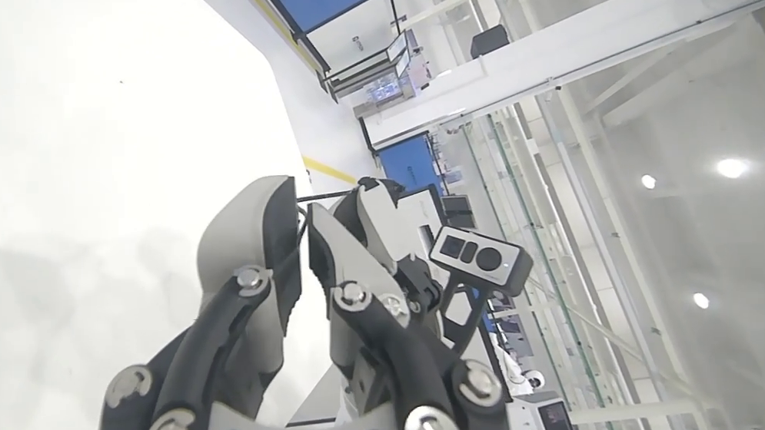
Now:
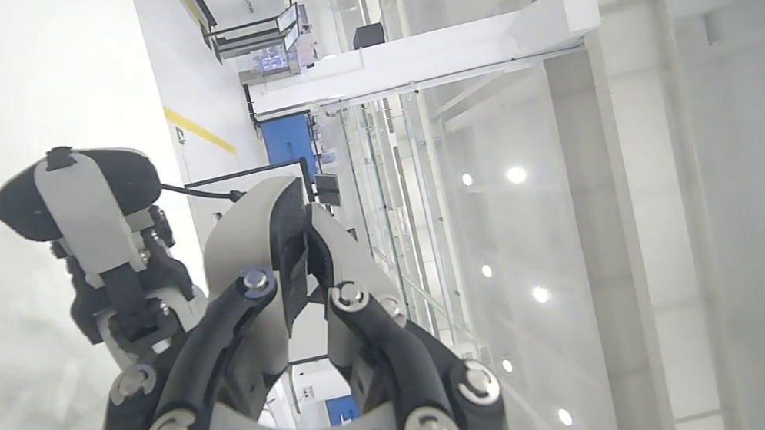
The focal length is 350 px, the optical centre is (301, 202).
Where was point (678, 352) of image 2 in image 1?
out of view
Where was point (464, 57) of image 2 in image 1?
[619, 40]
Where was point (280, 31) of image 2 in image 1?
[390, 60]
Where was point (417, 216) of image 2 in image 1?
[578, 233]
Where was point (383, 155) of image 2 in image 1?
[521, 166]
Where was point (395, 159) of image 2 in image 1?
[538, 168]
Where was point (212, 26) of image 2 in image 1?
[327, 71]
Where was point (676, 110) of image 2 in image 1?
out of view
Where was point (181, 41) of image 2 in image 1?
[303, 91]
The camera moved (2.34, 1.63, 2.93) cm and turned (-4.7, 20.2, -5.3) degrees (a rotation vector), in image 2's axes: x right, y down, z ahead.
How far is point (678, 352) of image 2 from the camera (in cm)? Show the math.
Match in image 1: out of view, so can't triangulate
Estimated depth ≈ 214.3 cm
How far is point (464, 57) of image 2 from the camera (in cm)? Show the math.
Match in image 1: (619, 40)
Lens distortion: small
With the camera's turn undone = (619, 40) rotated by (4.7, -20.2, 5.3) degrees = (460, 63)
Parallax in y = 63 - 57 = 6 px, too small to triangulate
Estimated depth ≈ 281.6 cm
